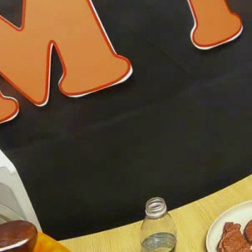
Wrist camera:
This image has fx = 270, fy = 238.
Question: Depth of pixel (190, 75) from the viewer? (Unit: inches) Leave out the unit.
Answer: 23.3

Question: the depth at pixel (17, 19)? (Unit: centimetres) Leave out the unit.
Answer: 45.7

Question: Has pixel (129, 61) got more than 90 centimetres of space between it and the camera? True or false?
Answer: False

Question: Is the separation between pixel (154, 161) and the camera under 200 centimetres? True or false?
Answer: True

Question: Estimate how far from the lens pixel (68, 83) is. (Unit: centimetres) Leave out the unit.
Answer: 52.4

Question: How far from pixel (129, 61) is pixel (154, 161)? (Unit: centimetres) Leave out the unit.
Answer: 26.6

